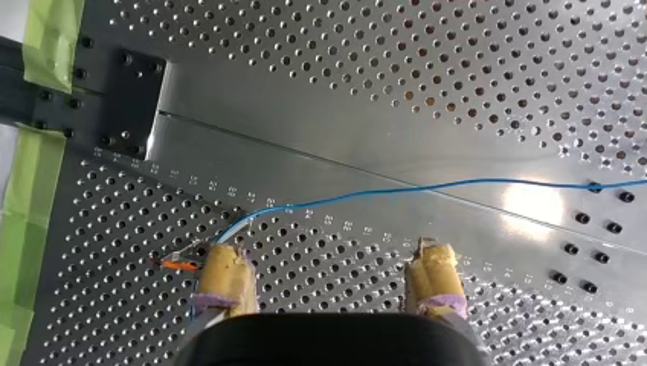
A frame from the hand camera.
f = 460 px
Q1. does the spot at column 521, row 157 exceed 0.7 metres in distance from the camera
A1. nope

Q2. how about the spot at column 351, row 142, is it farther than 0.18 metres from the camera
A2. yep

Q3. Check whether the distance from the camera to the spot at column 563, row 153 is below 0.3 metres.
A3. nope

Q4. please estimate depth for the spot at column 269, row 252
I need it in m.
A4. 0.459

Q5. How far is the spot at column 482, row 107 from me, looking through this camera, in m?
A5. 0.423

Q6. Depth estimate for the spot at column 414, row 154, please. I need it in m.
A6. 0.435

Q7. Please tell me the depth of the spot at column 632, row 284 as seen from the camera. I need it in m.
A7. 0.435

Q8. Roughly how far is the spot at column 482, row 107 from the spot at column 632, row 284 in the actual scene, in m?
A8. 0.220

